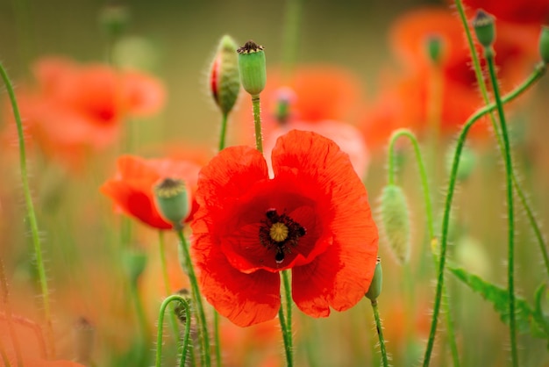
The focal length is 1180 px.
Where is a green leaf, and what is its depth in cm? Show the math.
Position in the image: (502, 305)
Edges: (448, 268), (548, 334)
Apparent size = sqrt((548 - 448)^2 + (334 - 268)^2) = 120 px
Real size ≈ 3.6 cm
Distance from the camera = focal length * real size / apparent size = 1180 * 3.6 / 120 = 35.4 cm
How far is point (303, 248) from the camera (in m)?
0.338
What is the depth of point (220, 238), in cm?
31.8
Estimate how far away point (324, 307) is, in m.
0.310
